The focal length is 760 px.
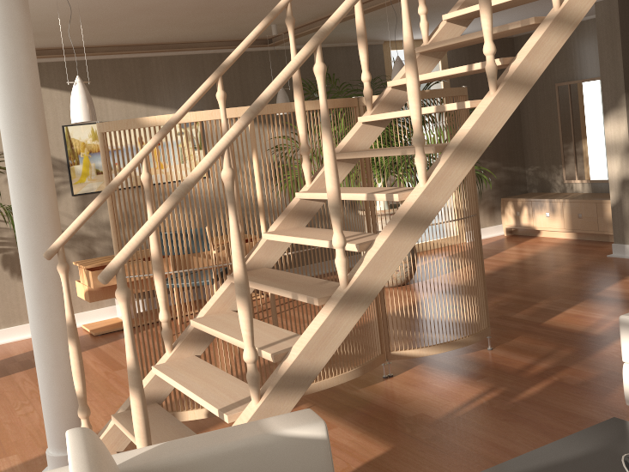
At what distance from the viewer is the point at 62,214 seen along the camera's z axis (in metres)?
6.73

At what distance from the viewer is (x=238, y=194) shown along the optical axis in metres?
3.65

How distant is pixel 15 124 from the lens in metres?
3.37

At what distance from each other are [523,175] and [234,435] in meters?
7.83

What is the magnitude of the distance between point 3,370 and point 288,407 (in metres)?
3.66

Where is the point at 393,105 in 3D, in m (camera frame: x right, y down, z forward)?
(0.42, -0.70, 4.06)

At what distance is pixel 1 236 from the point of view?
6.49 meters

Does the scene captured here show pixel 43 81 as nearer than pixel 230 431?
No

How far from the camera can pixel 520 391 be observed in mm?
4053

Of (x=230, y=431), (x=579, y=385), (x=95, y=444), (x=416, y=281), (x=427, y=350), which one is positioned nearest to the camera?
(x=95, y=444)

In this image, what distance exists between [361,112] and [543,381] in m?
1.78

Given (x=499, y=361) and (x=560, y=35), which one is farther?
(x=499, y=361)

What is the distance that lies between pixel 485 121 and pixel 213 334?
147 cm

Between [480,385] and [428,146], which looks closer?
[428,146]

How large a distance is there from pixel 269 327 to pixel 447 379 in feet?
5.04

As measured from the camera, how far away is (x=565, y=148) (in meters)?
8.89

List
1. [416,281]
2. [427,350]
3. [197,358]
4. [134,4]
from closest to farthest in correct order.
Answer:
[197,358], [427,350], [134,4], [416,281]

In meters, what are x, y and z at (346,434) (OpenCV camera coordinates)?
(0.15, 0.96, 3.74)

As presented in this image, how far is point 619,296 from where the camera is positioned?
227 inches

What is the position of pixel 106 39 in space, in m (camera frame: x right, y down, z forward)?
(-1.78, -1.68, 6.43)

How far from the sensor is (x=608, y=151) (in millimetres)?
7126

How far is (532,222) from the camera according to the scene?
8.80 m

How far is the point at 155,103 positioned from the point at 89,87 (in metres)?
0.63
